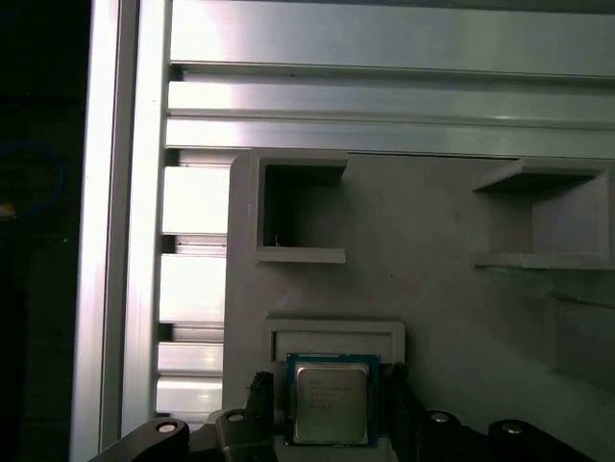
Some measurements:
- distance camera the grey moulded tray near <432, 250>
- 169 mm.
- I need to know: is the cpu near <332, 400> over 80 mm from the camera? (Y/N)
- Y.
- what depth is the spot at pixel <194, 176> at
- 177 mm.
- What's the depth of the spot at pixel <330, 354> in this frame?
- 157 mm.
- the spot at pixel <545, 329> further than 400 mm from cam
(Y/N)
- N.
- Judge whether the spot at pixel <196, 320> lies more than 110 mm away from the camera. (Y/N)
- Y.
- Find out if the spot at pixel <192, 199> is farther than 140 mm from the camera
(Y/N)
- Y.
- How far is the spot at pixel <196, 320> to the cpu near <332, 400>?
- 70 mm.
